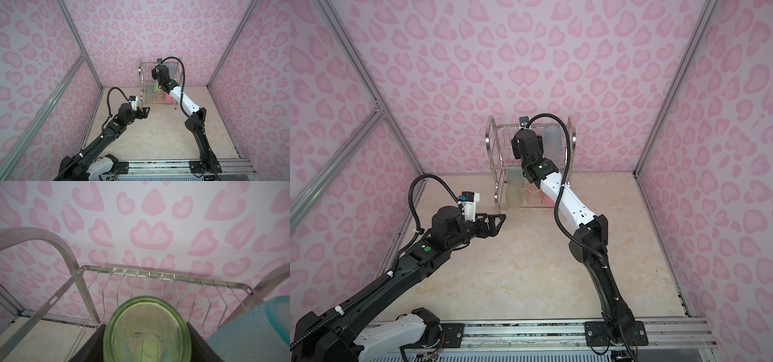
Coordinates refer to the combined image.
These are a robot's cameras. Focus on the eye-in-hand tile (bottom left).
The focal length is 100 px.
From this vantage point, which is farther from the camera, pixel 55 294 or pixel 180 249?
pixel 180 249

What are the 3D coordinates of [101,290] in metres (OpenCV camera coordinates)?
(-0.152, 0.062, 0.358)

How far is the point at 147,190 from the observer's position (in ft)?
0.641

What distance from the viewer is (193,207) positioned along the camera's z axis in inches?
7.89

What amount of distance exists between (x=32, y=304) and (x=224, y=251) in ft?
2.480

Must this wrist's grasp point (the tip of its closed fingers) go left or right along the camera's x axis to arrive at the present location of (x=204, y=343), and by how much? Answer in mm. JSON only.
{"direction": "right", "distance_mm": 39}

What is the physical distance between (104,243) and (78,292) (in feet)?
0.755

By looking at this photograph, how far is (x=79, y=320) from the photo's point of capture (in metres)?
0.457

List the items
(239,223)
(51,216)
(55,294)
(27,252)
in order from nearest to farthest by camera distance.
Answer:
(55,294) → (239,223) → (51,216) → (27,252)

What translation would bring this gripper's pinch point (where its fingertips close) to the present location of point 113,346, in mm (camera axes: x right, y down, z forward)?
(-20, -4, -26)

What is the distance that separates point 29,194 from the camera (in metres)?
0.220

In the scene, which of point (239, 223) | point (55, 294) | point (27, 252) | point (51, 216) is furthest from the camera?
point (27, 252)

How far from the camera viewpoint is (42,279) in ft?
1.183

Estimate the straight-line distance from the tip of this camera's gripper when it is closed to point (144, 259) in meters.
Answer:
0.197

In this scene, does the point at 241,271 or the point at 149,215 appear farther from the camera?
the point at 241,271

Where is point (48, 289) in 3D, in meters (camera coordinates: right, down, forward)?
(-0.366, 0.064, 0.387)

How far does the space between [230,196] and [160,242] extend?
5.80 inches

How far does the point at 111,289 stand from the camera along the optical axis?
34.8cm

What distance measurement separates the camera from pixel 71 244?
0.900ft

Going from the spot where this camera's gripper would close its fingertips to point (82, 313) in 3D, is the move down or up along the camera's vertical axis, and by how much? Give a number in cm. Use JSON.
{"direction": "down", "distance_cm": 12.3}

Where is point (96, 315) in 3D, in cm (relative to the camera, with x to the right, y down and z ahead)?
(-12.4, 10.6, 26.5)

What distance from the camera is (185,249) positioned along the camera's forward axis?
247 millimetres

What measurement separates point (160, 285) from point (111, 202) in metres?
0.234

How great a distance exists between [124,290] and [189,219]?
266 mm

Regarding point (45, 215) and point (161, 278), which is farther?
point (45, 215)

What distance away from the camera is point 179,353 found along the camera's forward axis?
67 millimetres

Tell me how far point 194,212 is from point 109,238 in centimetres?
19.6
